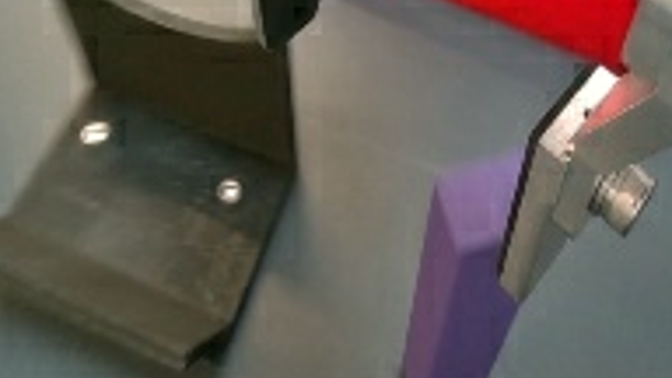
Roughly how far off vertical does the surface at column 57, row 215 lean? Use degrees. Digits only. 90
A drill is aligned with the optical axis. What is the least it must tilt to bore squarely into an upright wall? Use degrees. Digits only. 53
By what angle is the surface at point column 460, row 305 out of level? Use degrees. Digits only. 89
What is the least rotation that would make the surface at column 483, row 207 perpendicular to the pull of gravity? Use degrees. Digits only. 0
